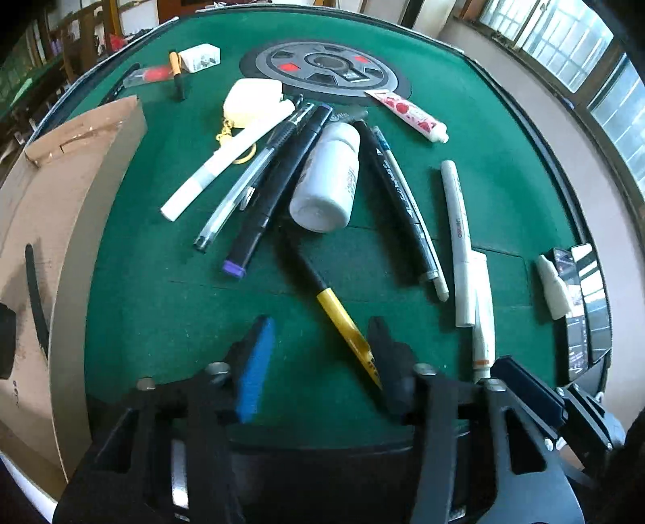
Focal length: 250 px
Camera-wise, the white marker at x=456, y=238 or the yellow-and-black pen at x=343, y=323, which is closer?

That would be the yellow-and-black pen.

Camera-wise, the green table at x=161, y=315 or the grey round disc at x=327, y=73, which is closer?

That would be the green table.

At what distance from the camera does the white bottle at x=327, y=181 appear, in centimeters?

13.0 cm, roughly.

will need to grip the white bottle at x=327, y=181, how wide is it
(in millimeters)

I'd estimate 33 mm.

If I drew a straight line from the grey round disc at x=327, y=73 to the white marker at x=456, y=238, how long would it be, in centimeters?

Looks like 24.6 cm.

